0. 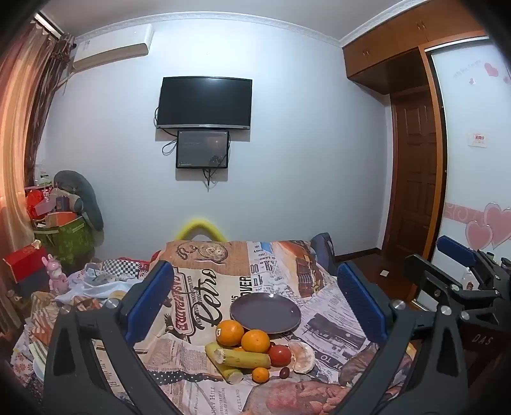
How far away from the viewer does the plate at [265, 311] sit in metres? 0.50 m
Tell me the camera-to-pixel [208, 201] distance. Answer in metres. 1.53 m
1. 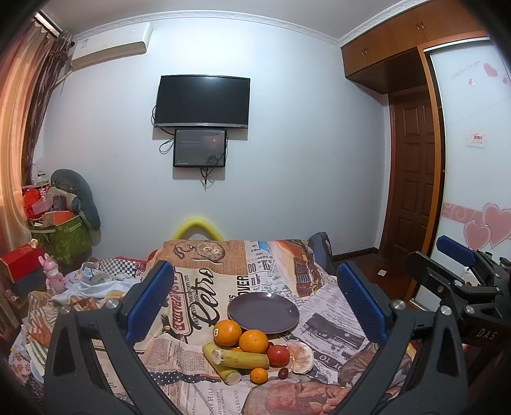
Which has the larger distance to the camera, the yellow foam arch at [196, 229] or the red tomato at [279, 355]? the yellow foam arch
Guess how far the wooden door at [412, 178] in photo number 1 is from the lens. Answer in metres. 1.62 m
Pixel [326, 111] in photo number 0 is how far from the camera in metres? 1.65 m
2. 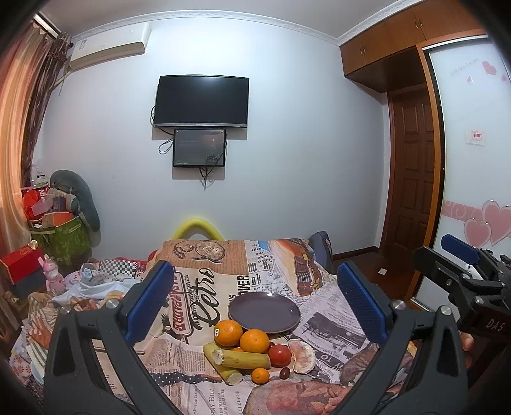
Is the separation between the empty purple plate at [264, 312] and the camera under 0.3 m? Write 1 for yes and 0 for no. 0
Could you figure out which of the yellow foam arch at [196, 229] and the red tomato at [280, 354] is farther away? the yellow foam arch
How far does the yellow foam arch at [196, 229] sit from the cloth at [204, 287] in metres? 1.00 m
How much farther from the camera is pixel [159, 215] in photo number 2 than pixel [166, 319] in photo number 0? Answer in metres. 1.02 m
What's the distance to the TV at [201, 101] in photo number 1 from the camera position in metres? 1.29 m
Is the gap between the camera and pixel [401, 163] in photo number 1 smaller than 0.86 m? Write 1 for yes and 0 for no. 0
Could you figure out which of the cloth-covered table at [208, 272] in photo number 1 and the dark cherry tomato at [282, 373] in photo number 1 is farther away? the cloth-covered table
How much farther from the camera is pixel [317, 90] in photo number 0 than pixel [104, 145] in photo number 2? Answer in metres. 0.40 m
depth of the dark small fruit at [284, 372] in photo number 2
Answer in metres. 0.27 m
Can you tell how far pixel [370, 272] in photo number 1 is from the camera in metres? 1.74 m
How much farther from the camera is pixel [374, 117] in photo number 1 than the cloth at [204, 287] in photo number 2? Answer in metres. 1.26 m
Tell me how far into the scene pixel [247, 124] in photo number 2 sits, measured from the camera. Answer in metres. 1.43 m
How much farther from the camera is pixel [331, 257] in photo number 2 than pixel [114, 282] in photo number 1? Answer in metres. 1.05 m
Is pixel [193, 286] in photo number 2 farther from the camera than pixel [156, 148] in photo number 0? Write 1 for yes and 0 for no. 0
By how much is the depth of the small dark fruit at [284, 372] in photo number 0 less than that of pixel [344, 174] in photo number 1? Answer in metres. 1.55 m
